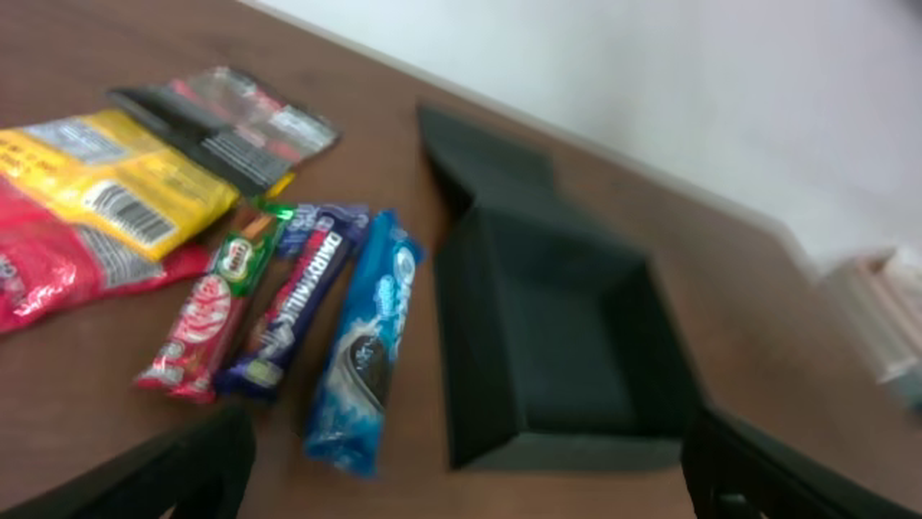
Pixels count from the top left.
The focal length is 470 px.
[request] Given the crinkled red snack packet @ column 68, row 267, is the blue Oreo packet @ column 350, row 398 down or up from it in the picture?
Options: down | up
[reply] down
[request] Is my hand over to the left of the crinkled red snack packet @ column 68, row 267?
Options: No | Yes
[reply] No
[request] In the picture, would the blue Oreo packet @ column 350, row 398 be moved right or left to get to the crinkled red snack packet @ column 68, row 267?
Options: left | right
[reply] left
